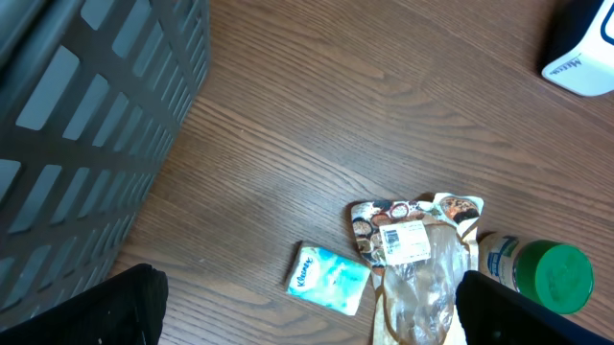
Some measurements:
the glossy teal tissue pack at (327, 278) lateral offset from jaws = 2.0 centimeters right
the green-lidded jar at (542, 267) horizontal offset from tool tip = 22.0 centimeters right
the green-lidded jar at (542, 267) forward offset from the fingertips along the approach axis = 15.0 centimeters
jaw tip to the grey slatted basket at (106, 66) distance = 11.9 centimeters
the glossy teal tissue pack at (327, 278) depth (from camera) = 30.9 centimeters
